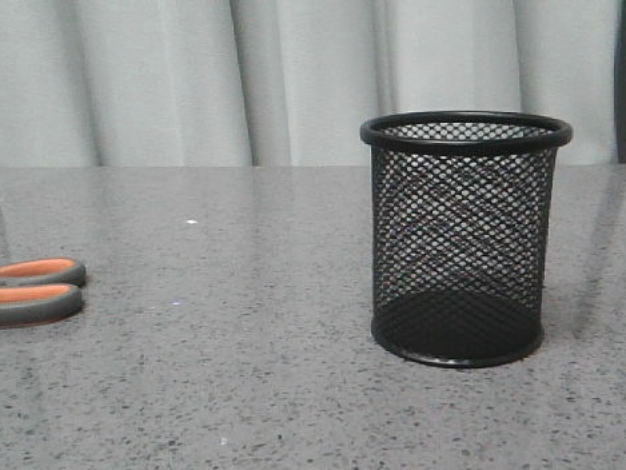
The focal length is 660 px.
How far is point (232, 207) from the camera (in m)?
0.69
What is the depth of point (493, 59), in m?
0.63
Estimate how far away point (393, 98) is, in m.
0.70
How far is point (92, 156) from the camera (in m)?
0.68
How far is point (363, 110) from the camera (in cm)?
65.9
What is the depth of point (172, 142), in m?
0.70
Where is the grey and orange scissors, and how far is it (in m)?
(40, 290), 0.345 m
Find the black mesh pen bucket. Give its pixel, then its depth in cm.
(461, 237), 25.9 cm
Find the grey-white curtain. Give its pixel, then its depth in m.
(36, 83), 0.638 m
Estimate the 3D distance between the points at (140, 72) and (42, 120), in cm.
10.9
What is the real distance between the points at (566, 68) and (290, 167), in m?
0.31
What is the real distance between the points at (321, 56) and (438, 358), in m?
0.45
